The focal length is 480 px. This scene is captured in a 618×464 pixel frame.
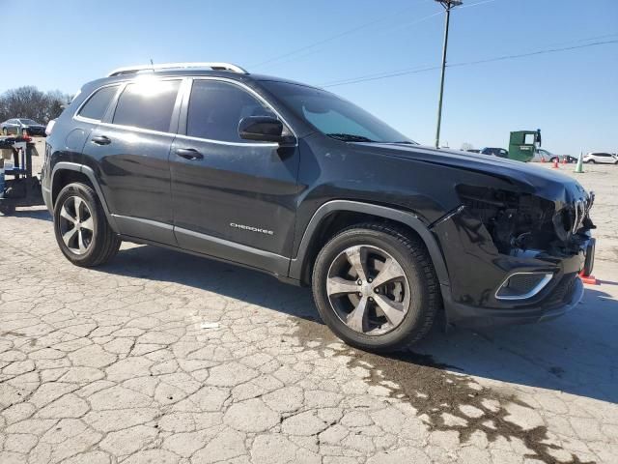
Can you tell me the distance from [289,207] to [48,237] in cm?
440

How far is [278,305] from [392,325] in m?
1.26

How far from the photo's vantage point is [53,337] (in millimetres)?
3189

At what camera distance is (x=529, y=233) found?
9.07ft

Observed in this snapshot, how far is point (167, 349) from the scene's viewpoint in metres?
3.11

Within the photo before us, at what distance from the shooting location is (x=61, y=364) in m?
2.83

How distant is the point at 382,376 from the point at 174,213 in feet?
7.09

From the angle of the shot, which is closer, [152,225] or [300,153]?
[300,153]

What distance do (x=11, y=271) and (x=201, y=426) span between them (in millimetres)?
3418

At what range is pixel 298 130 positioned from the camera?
339 cm

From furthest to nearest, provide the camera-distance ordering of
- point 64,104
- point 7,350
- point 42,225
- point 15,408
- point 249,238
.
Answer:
point 42,225 → point 64,104 → point 249,238 → point 7,350 → point 15,408

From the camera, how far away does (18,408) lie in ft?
7.80

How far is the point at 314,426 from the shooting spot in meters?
2.34

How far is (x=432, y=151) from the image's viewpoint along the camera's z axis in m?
3.30

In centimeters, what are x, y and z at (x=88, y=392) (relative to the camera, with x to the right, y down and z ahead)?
(-117, 85, 254)

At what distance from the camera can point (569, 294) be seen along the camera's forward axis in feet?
9.99

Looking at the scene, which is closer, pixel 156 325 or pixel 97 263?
pixel 156 325

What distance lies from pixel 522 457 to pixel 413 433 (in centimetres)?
49

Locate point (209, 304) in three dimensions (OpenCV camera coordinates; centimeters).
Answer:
(-83, 60, 399)

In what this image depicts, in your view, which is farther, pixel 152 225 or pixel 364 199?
pixel 152 225

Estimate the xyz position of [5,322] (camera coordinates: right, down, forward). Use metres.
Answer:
(-2.15, 0.64, 3.41)

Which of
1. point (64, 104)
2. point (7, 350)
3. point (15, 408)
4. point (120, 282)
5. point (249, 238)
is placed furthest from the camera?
point (64, 104)

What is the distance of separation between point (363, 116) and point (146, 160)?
195 cm
